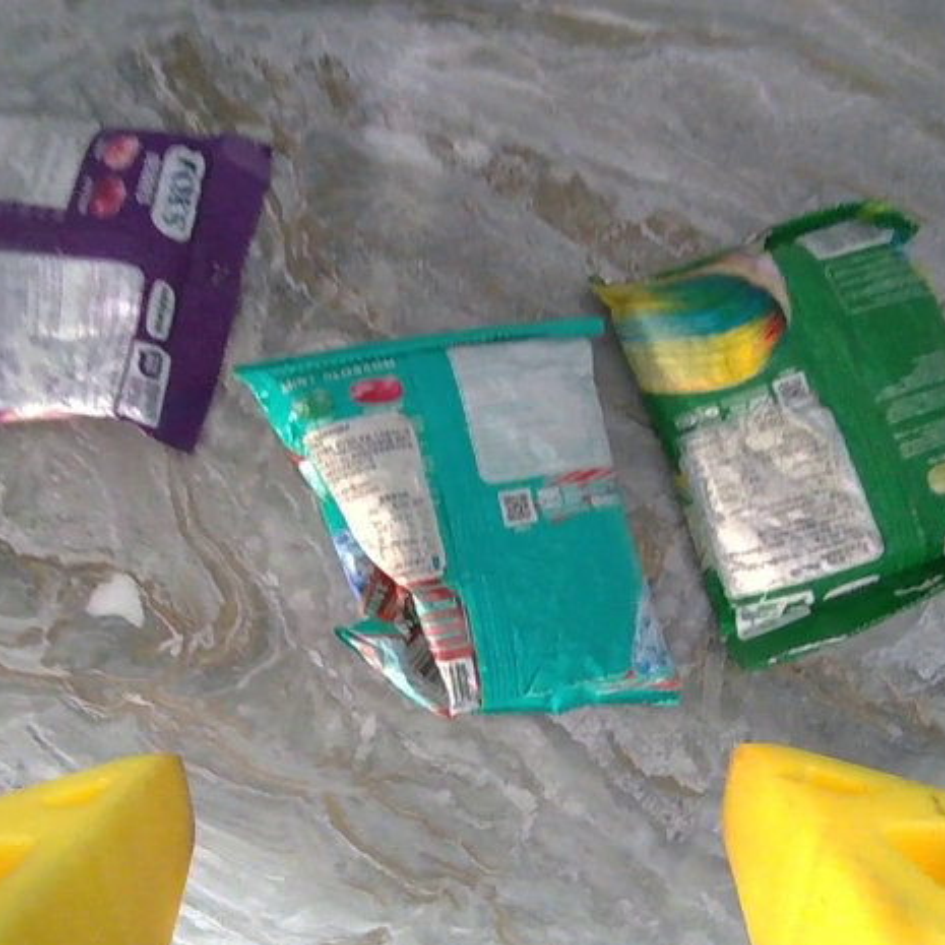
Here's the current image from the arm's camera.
Query: Of the gripper's left or right sides in the wrist camera view, which one lacks the green packet at [850, 482]?
Result: left
Query: Suppose a tracker confused the two and placed the green packet at [850, 482] at the purple packet at [33, 269]'s location. In the image, is its error toward the right or left?
Result: left
Query: After rotating the image 180 degrees, would the purple packet at [33, 269] be shown higher than the green packet at [850, 482]?
Result: no
Query: If this photo were rotated 90 degrees clockwise, would the purple packet at [33, 269] end up nearer the top or bottom?
Result: top
